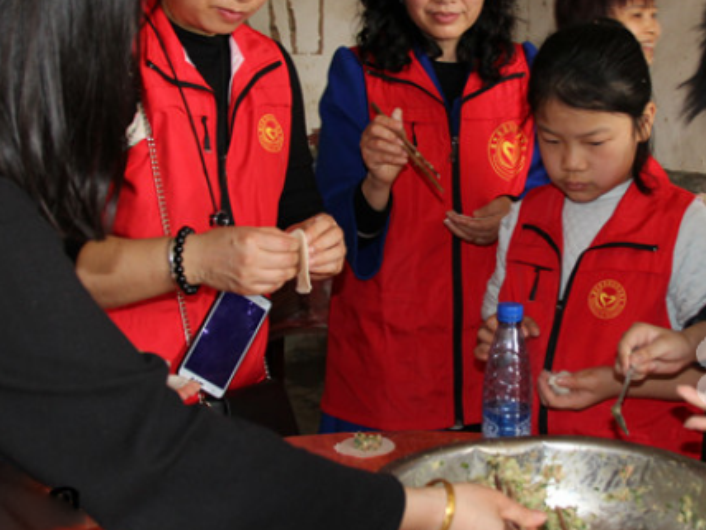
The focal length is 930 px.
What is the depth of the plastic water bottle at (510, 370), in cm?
194.2
